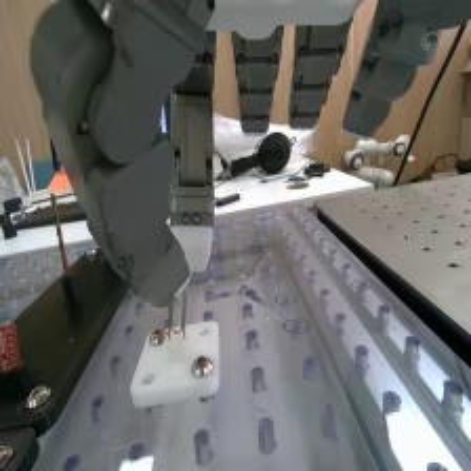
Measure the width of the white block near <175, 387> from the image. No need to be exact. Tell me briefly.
The width across the white block near <175, 387> works out to 39 mm.
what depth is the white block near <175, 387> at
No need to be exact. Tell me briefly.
The white block near <175, 387> lies at roughly 124 mm from the camera.
